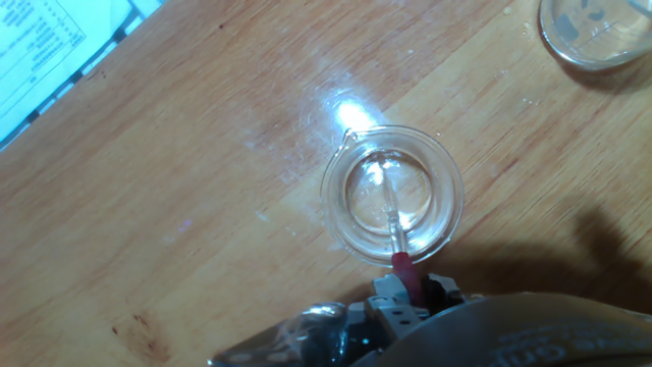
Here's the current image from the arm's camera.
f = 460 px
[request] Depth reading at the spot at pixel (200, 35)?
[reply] 33.4 centimeters
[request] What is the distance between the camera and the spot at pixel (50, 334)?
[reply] 34.5 centimeters
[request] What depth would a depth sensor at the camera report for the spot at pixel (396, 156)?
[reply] 32.0 centimeters
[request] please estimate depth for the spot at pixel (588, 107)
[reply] 30.7 centimeters
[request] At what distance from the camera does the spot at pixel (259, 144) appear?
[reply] 33.0 centimeters
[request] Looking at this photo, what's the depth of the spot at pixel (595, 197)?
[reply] 30.7 centimeters
